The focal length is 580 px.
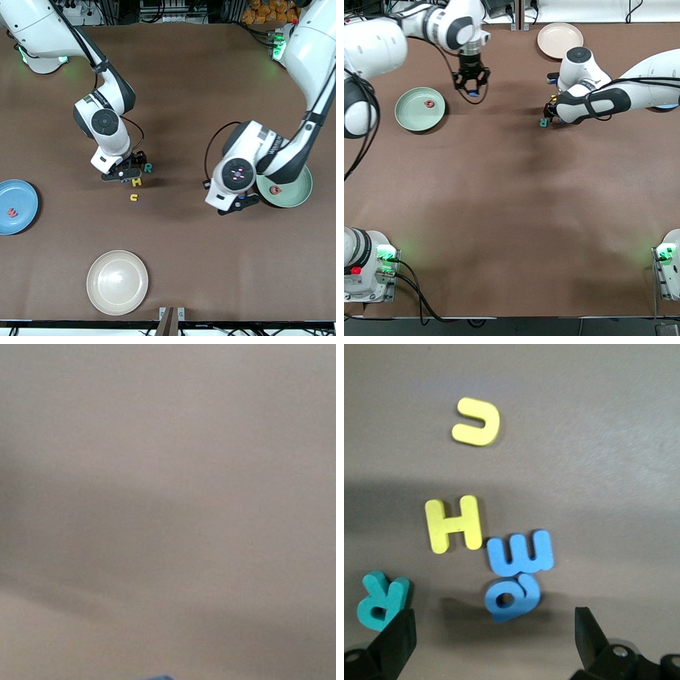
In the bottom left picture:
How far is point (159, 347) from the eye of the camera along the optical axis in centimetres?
20.9

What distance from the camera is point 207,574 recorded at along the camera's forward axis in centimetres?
23.7

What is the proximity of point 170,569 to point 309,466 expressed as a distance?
69 millimetres

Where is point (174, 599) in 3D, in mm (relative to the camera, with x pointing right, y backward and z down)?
(3, -243, 37)

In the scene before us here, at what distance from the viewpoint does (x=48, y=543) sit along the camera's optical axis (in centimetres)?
24.2

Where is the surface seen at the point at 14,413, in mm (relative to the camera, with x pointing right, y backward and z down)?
(-60, -225, -38)

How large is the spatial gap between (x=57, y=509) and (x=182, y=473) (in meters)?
0.054

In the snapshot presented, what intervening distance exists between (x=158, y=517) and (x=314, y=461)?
0.063 m

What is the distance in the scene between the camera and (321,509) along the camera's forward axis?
0.727ft

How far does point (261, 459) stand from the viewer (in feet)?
0.715

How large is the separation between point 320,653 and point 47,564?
0.397 feet

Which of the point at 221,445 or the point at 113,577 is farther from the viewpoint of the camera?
the point at 113,577

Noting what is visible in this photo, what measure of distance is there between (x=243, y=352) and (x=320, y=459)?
0.158ft

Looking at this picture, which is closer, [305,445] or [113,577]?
[305,445]

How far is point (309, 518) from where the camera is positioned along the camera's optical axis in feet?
0.733

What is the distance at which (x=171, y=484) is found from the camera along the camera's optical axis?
8.90 inches

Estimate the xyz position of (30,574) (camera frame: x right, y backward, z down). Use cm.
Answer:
(-5.9, -24.8, 2.7)

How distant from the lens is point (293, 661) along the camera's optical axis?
0.246 m

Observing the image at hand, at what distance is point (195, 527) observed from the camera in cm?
23.1

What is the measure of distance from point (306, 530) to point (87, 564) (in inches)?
3.54
